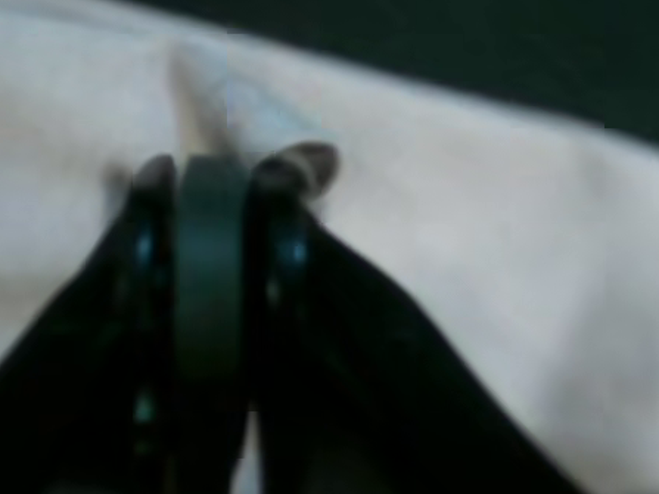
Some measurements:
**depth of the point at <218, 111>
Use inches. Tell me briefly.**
The distance from the camera to the point at <218, 111> is 5.4 in.

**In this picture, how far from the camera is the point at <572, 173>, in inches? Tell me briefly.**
The point at <572, 173> is at a depth of 5.4 in.

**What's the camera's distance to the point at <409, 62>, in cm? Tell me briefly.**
The z-distance from the camera to the point at <409, 62> is 14.0 cm.

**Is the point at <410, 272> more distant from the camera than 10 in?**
Nope.

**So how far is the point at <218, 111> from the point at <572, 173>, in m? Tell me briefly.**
The point at <572, 173> lies at a distance from the point at <218, 111> of about 0.059 m.

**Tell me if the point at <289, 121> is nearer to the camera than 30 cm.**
Yep.

